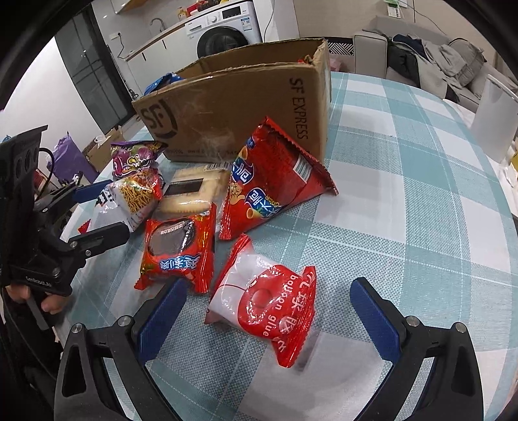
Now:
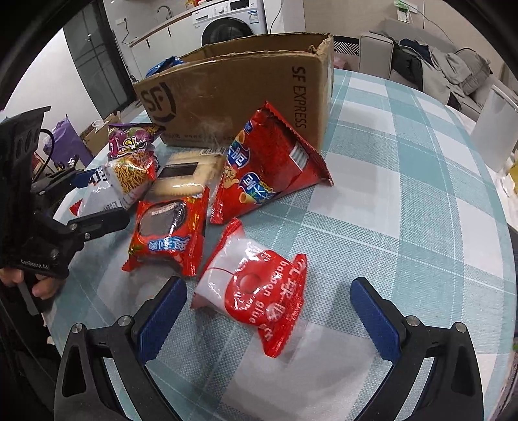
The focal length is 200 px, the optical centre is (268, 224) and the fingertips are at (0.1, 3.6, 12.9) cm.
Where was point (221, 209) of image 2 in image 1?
[229, 225]
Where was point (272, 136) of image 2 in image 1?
[275, 150]
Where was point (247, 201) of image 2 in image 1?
[254, 216]
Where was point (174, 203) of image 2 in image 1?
[182, 222]
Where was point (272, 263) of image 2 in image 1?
[282, 278]
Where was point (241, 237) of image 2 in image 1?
[250, 253]
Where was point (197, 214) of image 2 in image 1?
[206, 232]
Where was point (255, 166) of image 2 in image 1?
[259, 181]
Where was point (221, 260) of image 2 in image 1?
[232, 276]
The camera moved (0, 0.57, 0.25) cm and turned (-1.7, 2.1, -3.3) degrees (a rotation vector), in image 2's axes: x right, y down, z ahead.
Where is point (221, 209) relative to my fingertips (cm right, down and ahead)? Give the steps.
Same point in image 1: (229, 225)
Lens distortion: small
Without the rotation = (229, 225) rotated by (1.7, -2.1, 3.3) degrees = (221, 217)
Disparity in y = 217 - 209 = 8 px, too small to triangulate
Depth ~ 14.2 cm
Right of the camera = (x - centre x) * depth / focal length = (221 - 268) * 14.2 / 200 = -3.3 cm
Down from the camera = (y - centre y) * depth / focal length = (209 - 224) * 14.2 / 200 = -1.1 cm
From the fingertips = (right, down, depth) - fingertips = (-3.3, -1.1, 14.2) - (0.1, 3.6, 12.9) = (-3.4, -4.7, 1.3) cm
Would closing now pinch that exact spot? no
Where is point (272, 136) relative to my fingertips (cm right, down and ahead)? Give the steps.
Same point in image 1: (275, 150)
Lens distortion: small
Without the rotation = (275, 150) rotated by (1.7, -2.1, 3.3) degrees = (272, 144)
Disparity in y = 144 - 136 = 8 px, too small to triangulate
Depth ~ 11.6 cm
Right of the camera ~ 0.3 cm
Down from the camera ~ -5.5 cm
From the fingertips = (right, down, depth) - fingertips = (0.3, -5.5, 11.6) - (0.1, 3.6, 12.9) = (0.2, -9.1, -1.3) cm
Would closing now pinch that exact spot? no
